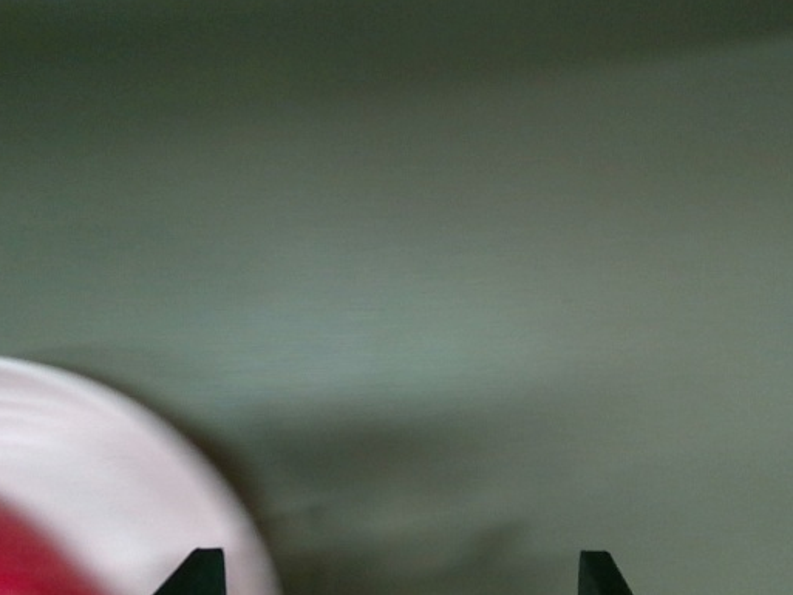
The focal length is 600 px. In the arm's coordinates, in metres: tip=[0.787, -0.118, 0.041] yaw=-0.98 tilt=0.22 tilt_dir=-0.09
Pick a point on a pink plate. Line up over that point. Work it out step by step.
Pink plate: pixel (99, 476)
Where the gripper would land: (395, 522)
Offset right in the image ~ -0.096 m
Offset up in the image ~ 0.021 m
Image right, in the arm's axes = (cos(yaw), sin(yaw)) = (cos(-0.98), sin(-0.98)) = (0.557, -0.830)
Image up, in the arm's axes = (-sin(yaw), cos(yaw)) = (0.830, 0.557)
Move = offset right * image right + offset up * image up = -0.096 * (0.557, -0.830) + 0.021 * (0.830, 0.557) = (-0.036, 0.091) m
Target = tip + move = (0.787, -0.118) + (-0.036, 0.091) = (0.751, -0.027) m
Length of the move = sqrt((-0.036)**2 + 0.091**2) = 0.098 m
Lined up before moving (within 0.02 m)? 0.098 >= 0.02, so no
